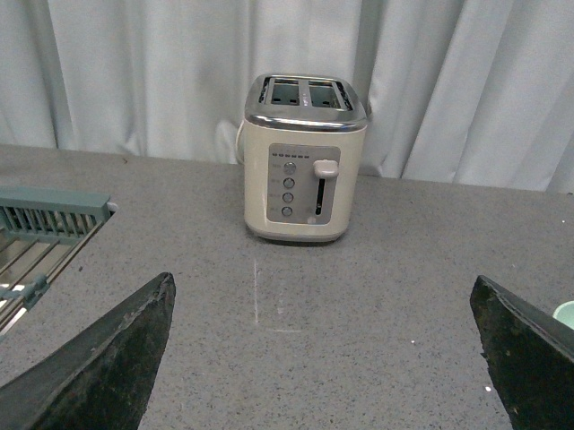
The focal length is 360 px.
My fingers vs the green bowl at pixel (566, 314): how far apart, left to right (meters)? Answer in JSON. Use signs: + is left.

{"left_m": -0.274}

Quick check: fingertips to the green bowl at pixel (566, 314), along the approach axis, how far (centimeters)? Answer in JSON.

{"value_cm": 18.4}

